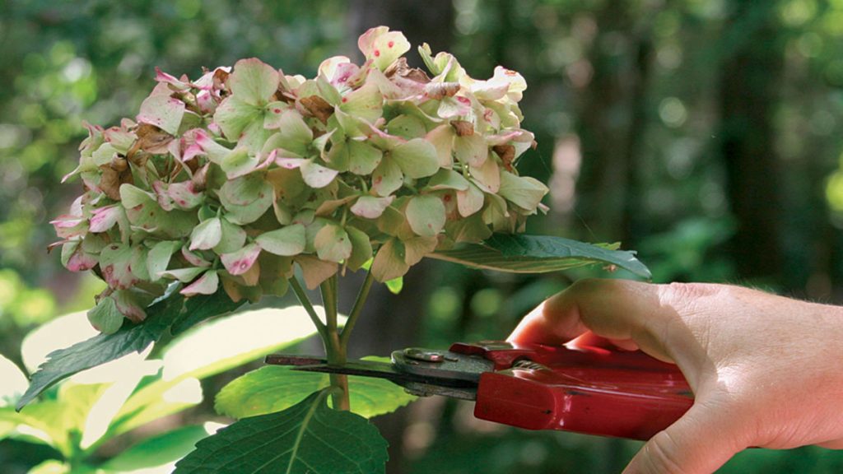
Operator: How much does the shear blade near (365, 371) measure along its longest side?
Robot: 8.0 centimetres.
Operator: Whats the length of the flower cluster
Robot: 15.8 centimetres.
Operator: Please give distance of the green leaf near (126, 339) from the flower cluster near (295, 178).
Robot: 8.2 centimetres.
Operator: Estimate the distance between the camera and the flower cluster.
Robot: 41.5 centimetres.
